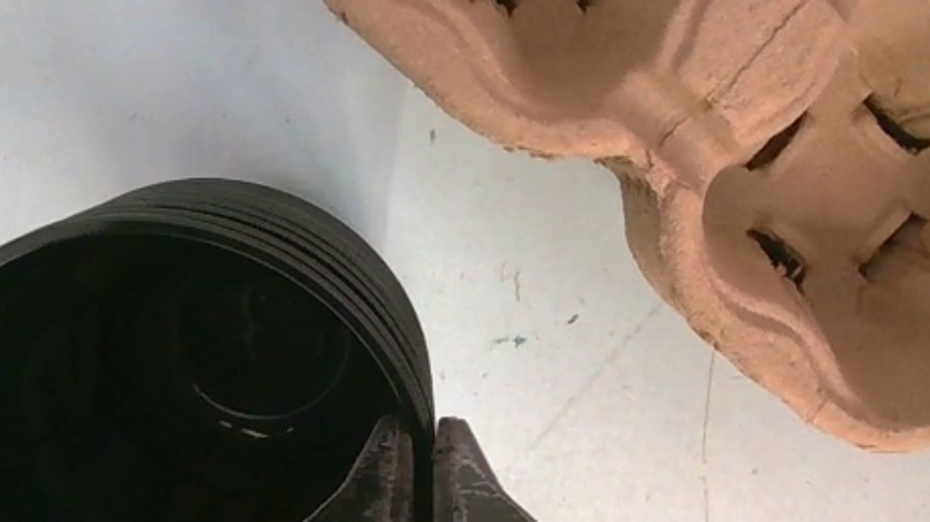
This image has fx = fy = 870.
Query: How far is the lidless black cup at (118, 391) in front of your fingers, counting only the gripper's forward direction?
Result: Approximately 4.0 centimeters.
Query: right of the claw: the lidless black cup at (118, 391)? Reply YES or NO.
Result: NO.
